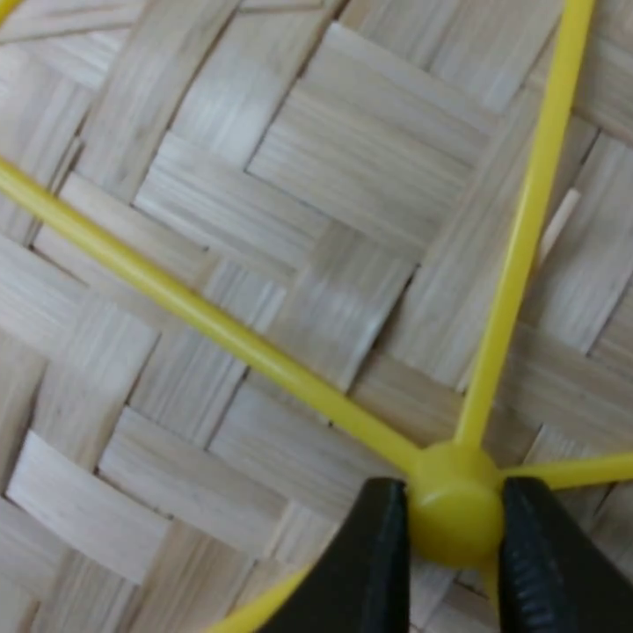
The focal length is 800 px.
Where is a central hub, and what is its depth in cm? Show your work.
Location: (454, 480)
Edges: (453, 444), (457, 567)
Size in the image = √((457 - 453)² + (567 - 444)²) = 123 px
Real size ≈ 1.7 cm
Depth = focal length · real size / size in the image = 800 · 1.7 / 123 = 11.1 cm
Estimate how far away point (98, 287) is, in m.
0.121
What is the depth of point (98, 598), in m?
0.125
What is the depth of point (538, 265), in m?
0.119
